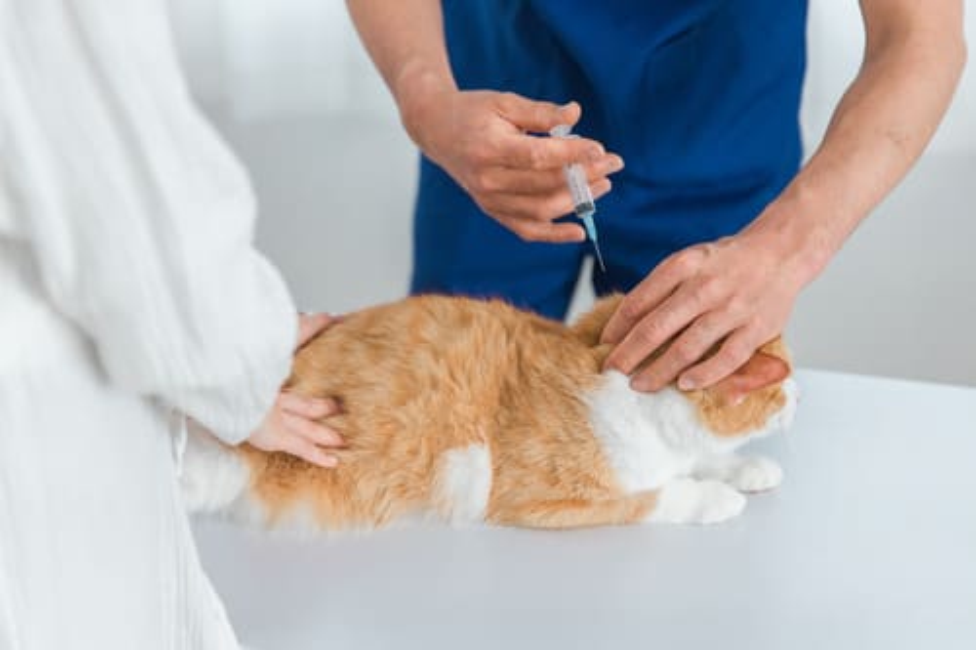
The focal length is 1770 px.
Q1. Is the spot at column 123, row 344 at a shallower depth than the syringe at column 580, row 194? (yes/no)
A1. yes

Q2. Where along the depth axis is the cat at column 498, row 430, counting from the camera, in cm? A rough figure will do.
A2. I'd estimate 122cm.

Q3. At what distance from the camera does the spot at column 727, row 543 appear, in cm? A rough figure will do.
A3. It's about 119cm away.

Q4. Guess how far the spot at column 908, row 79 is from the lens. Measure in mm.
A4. The spot at column 908, row 79 sits about 1263mm away.

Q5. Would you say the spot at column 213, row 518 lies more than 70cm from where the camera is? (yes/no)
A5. yes

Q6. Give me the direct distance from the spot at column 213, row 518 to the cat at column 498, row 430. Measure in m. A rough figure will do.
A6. I get 0.21m.

